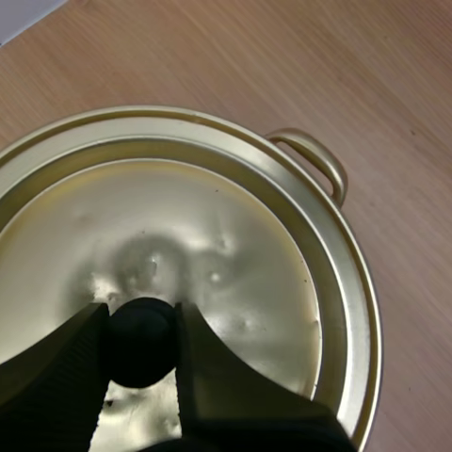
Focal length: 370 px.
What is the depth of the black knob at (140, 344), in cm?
11.4
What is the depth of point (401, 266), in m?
0.253
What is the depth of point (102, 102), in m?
0.271
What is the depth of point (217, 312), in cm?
14.2
